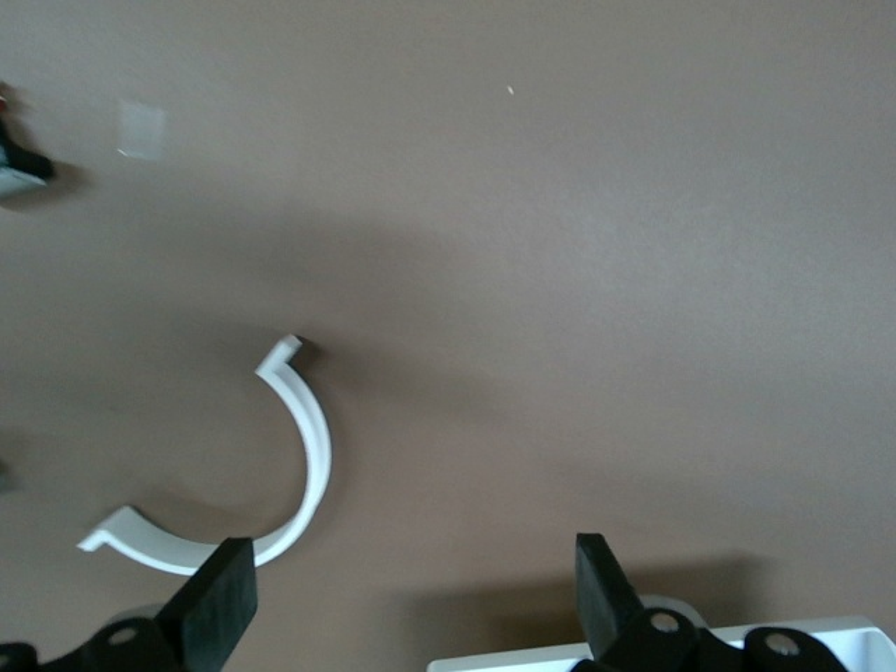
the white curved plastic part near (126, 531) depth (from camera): 35.3 cm
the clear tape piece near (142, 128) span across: 2.6 cm
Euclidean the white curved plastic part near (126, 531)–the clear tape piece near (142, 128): 25.5 cm
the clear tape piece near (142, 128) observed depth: 31.6 cm
